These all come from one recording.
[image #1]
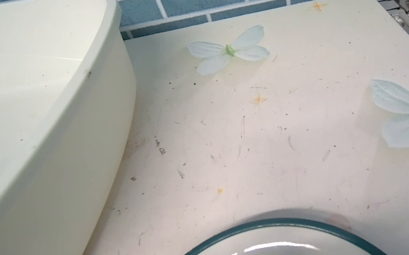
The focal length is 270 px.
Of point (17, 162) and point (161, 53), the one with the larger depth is point (161, 53).
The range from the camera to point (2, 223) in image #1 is fifteen centimetres.
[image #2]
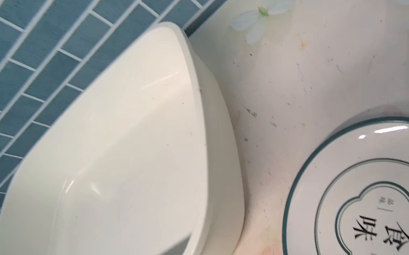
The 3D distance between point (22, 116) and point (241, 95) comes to forty-nine centimetres.
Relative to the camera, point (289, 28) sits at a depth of thirty-five centimetres.
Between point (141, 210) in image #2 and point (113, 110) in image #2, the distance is eighteen centimetres.
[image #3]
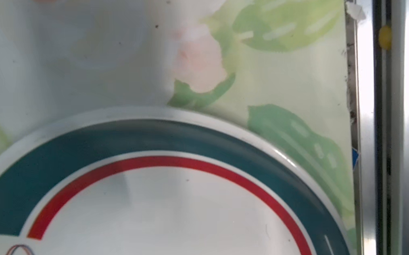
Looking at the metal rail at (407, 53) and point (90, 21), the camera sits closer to the metal rail at (407, 53).
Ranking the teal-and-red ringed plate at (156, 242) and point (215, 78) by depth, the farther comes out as the teal-and-red ringed plate at (156, 242).
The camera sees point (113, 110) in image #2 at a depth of fifty-two centimetres.
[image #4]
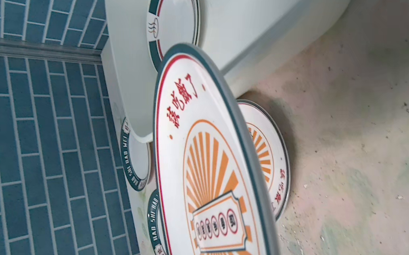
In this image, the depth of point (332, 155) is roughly twenty-eight centimetres.
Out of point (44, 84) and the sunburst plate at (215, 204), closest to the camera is the sunburst plate at (215, 204).
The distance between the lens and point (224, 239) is fifteen centimetres.
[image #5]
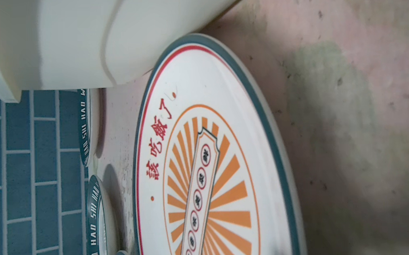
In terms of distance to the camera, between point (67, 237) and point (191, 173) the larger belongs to point (67, 237).
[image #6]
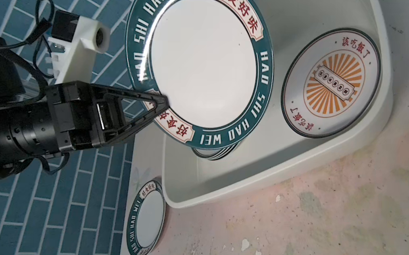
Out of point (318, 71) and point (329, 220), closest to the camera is point (329, 220).
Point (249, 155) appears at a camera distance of fifty-three centimetres.
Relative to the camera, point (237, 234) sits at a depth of forty-nine centimetres.
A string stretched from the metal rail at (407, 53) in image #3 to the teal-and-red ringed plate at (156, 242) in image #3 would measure fifteen centimetres.
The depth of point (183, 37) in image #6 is thirty-two centimetres.
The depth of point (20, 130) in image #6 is thirty-four centimetres.
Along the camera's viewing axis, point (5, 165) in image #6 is thirty-seven centimetres out.
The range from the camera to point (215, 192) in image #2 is twenty-four centimetres.
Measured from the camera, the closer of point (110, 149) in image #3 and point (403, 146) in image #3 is point (403, 146) in image #3.
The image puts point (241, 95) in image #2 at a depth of thirty-seven centimetres.
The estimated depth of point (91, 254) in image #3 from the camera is sixteen centimetres.
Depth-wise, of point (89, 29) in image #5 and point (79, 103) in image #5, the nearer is point (89, 29) in image #5.
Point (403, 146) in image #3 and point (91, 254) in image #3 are sixteen centimetres apart.
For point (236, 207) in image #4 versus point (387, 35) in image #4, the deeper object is point (387, 35) in image #4.
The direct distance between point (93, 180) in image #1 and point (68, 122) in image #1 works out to four centimetres.
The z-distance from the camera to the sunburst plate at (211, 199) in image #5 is fourteen centimetres.
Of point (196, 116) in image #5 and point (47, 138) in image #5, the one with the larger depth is point (47, 138) in image #5.
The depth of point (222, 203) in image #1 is twenty centimetres.
